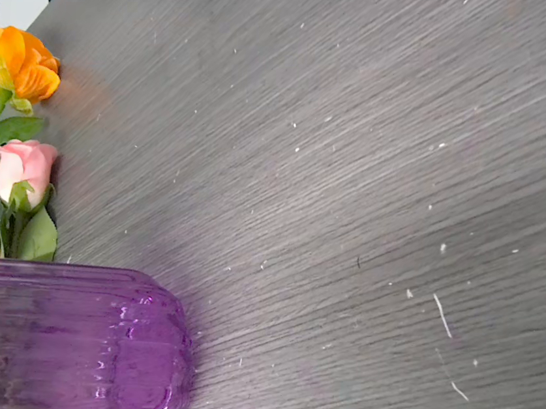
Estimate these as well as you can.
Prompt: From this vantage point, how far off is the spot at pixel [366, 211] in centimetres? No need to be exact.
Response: 20 cm

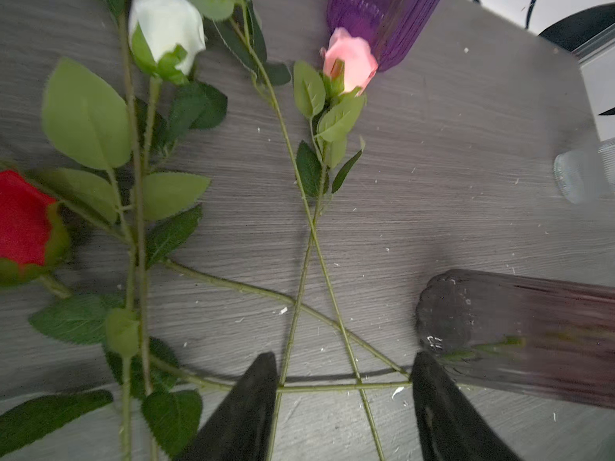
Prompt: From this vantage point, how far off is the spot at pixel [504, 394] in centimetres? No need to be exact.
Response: 29 cm

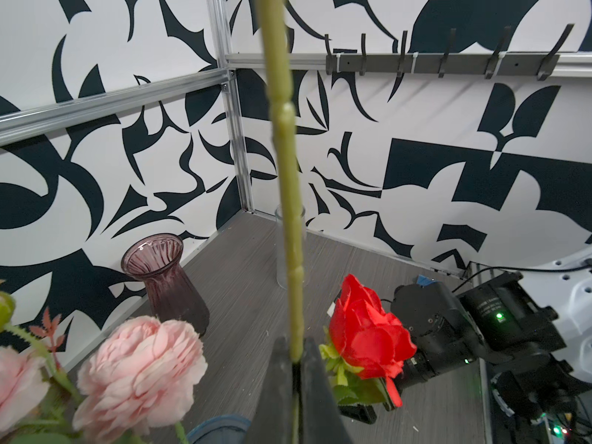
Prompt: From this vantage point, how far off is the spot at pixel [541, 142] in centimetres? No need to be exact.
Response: 48 cm

